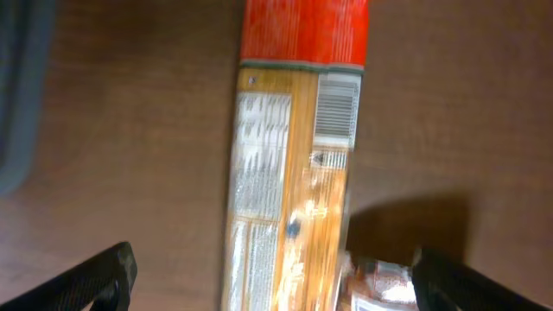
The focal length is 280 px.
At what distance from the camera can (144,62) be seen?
8.28 inches

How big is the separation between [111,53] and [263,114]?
0.129 metres

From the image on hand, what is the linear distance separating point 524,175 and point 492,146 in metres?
0.035

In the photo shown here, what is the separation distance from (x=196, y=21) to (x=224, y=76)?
4.6cm

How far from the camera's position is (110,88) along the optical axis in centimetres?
21.2

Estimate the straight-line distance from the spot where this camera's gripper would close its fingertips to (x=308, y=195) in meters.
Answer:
0.090

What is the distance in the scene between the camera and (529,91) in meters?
0.211

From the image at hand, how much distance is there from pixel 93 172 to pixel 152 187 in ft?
0.156

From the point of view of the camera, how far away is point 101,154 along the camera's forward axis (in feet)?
0.707

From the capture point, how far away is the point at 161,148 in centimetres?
21.5

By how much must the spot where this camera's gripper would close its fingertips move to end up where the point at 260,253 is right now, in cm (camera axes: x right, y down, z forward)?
(-0.9, 3.1, 9.1)

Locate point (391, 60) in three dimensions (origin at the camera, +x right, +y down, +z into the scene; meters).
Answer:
(0.089, -0.071, 0.210)

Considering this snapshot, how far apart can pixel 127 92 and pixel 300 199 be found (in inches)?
6.00

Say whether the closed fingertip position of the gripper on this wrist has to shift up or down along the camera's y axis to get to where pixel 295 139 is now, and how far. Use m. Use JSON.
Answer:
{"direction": "up", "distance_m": 0.044}

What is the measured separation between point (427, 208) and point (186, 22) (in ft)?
0.763

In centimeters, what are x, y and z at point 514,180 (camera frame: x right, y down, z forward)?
(18.7, 2.0, 21.6)

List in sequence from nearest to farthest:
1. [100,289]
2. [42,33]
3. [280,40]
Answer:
[100,289], [280,40], [42,33]

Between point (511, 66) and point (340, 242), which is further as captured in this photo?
point (511, 66)

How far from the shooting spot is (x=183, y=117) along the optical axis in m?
0.213

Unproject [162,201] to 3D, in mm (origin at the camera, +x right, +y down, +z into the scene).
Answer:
(-87, 37, 218)

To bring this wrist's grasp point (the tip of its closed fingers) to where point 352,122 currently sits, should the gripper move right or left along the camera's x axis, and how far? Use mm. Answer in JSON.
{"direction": "right", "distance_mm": 49}

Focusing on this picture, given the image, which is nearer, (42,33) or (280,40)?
(280,40)

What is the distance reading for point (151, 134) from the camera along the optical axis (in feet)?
0.702

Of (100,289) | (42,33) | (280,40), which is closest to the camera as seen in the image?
(100,289)

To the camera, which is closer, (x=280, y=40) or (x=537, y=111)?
(x=280, y=40)

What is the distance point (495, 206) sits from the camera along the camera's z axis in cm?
21.7

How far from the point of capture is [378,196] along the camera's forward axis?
0.216m
